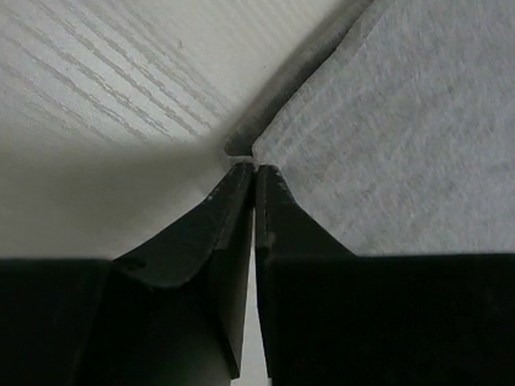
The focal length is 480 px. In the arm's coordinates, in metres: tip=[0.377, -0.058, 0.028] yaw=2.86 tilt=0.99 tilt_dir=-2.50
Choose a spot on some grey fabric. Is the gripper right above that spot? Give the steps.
Grey fabric: at (462, 127)
Going straight down, the gripper lands at: (226, 167)
Gap right in the picture ~ 0.154 m
Gap up in the picture ~ -0.003 m
Picture right, in the arm's axes = (cos(yaw), sin(yaw)) = (cos(2.86), sin(2.86)) = (-0.961, 0.278)
Picture up, in the arm's axes = (-sin(yaw), cos(yaw)) = (-0.278, -0.961)
Move = gap right * picture right + gap up * picture up = 0.154 * (-0.961, 0.278) + (-0.003) * (-0.278, -0.961) = (-0.147, 0.046) m
Goal = tip + move = (0.377, -0.058) + (-0.147, 0.046) = (0.230, -0.012) m
Length of the move = sqrt((-0.147)**2 + 0.046**2) = 0.154 m
Lined up (within 0.02 m)? 0.154 >= 0.02, so no
